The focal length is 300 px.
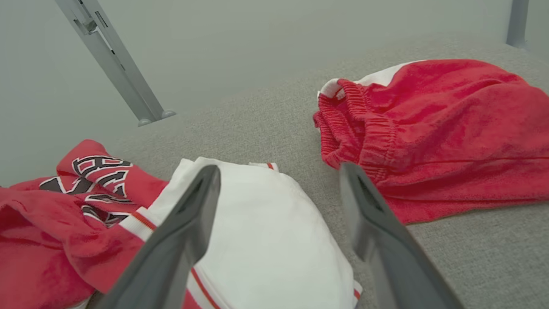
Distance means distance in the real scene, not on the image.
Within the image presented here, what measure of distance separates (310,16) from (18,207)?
66.5 cm

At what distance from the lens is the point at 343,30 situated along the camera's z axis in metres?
0.724

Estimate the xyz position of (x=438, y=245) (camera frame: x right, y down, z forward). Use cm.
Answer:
(9.8, 5.4, 18.2)

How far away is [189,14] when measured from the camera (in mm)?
652

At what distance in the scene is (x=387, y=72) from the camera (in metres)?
0.275

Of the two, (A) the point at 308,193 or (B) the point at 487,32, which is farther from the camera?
(B) the point at 487,32

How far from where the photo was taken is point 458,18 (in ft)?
2.453

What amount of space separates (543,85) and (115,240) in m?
0.375

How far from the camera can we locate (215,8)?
0.654 metres

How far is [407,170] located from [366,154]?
2.9cm

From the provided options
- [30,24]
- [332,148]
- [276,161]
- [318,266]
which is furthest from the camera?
[30,24]

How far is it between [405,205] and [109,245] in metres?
0.190

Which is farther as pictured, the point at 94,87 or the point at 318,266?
the point at 94,87

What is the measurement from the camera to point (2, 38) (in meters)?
0.621

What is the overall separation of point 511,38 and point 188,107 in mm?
886

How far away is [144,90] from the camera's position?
0.740 m

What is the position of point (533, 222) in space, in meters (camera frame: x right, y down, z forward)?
(0.152, 0.040, 0.176)

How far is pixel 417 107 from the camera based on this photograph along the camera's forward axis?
21.4 centimetres

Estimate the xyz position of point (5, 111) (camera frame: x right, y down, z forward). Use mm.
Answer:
(-673, -107, 714)

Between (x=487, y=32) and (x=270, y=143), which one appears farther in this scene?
(x=487, y=32)

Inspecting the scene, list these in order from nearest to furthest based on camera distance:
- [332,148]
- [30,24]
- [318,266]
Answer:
[318,266] < [332,148] < [30,24]

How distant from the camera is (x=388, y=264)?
0.073 m

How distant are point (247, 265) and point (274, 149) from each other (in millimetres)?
138
